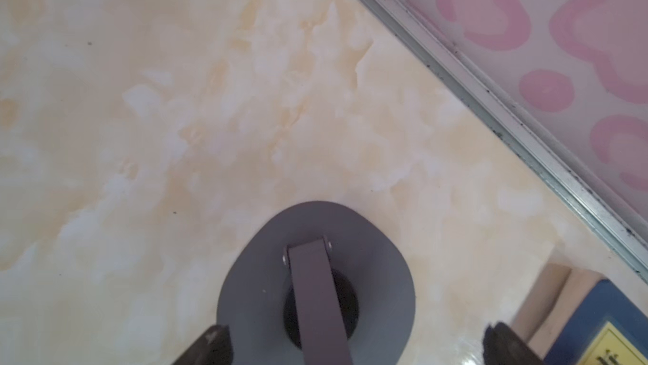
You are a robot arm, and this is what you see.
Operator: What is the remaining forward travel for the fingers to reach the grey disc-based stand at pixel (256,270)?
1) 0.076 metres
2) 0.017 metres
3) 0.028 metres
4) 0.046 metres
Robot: 4) 0.046 metres
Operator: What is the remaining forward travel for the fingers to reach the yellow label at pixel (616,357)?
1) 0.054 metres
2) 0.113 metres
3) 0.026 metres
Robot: 3) 0.026 metres
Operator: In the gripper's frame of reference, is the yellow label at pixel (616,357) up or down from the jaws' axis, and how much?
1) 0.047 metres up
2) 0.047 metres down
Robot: 2) 0.047 metres down
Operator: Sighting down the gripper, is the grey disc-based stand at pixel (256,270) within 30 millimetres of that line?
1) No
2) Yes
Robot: 1) No
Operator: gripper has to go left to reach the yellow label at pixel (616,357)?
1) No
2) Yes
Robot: 1) No
